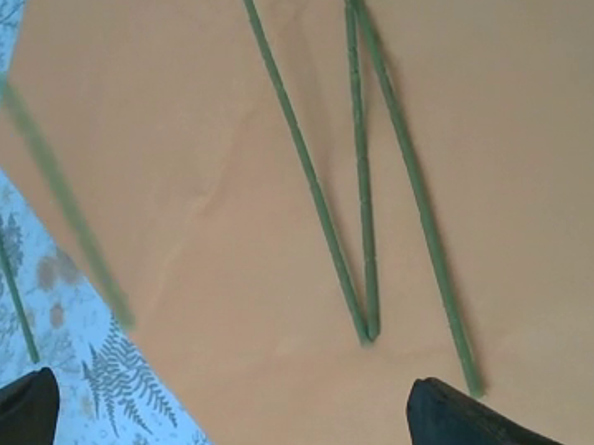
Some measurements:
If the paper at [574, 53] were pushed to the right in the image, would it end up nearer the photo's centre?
no
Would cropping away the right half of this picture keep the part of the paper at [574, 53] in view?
no
